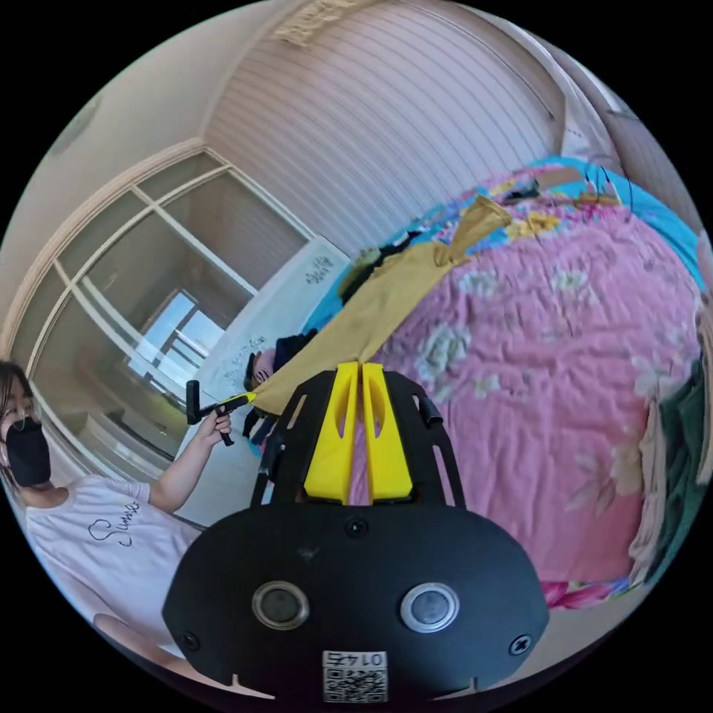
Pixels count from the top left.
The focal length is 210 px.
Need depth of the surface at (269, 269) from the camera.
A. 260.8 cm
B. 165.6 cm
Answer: B
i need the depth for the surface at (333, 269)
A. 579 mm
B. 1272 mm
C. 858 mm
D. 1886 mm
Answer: D
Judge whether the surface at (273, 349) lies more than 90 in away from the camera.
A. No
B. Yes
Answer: A
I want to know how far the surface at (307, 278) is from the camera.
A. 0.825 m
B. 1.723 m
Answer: B
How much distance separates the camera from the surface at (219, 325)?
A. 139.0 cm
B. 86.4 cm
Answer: A
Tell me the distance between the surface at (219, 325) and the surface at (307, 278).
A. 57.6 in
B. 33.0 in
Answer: B
